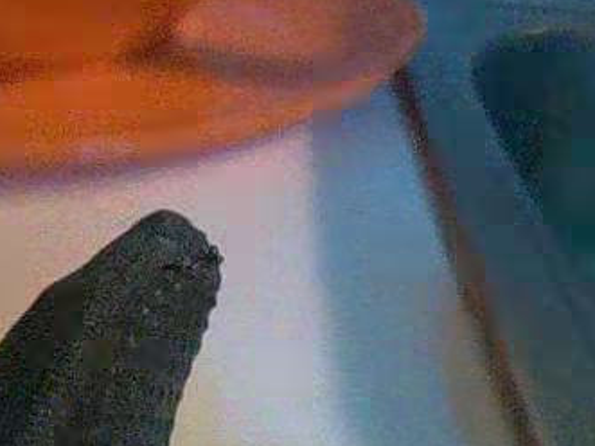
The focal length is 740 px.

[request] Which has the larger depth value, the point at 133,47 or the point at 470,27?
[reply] point at 470,27
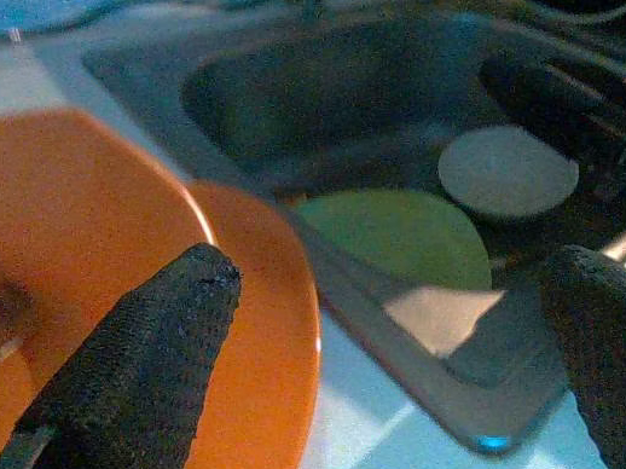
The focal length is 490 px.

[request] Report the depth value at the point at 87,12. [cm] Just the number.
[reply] 43.9
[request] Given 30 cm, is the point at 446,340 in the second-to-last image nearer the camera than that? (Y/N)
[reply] Y
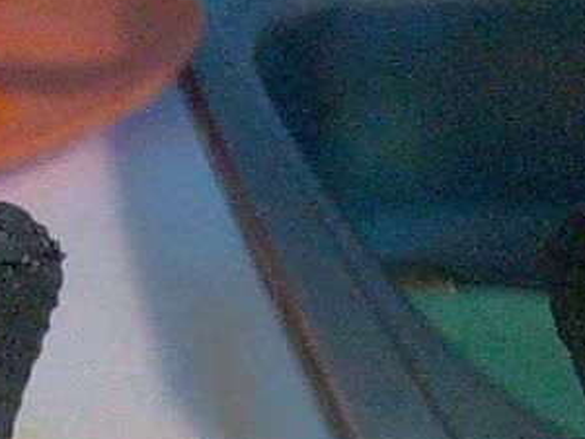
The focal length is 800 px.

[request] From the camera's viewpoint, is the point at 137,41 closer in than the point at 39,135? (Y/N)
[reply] N
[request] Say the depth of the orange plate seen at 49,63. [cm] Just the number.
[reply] 28.8
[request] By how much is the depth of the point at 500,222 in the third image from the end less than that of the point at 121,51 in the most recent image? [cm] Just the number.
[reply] 10.6
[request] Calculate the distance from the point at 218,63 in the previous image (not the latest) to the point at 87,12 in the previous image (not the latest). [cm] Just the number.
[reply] 12.5
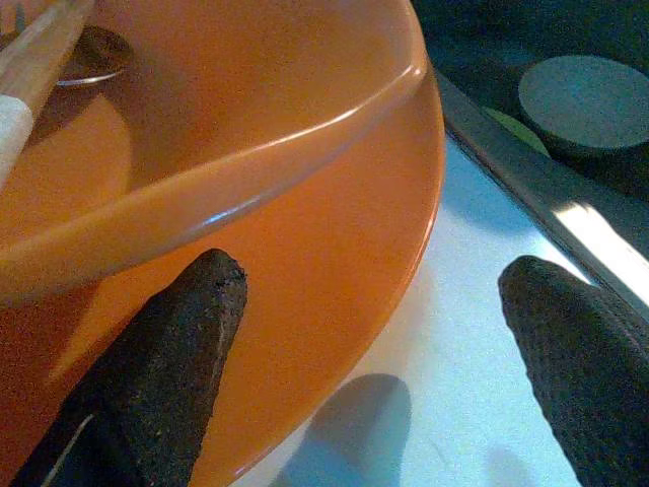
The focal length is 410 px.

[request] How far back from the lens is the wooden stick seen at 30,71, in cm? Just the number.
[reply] 10.6
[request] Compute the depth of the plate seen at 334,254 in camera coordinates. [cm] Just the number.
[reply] 11.2
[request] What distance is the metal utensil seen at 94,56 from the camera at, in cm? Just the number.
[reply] 15.0
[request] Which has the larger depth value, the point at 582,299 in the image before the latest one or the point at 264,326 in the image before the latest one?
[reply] point at 264,326 in the image before the latest one
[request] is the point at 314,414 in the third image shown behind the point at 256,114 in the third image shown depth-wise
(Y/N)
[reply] N
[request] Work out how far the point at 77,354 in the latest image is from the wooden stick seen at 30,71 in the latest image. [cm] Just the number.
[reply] 7.4
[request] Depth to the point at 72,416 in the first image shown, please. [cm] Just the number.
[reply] 6.7
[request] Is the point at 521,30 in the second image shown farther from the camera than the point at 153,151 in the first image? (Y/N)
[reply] Y
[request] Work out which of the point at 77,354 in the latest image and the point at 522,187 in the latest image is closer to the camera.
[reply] point at 77,354 in the latest image
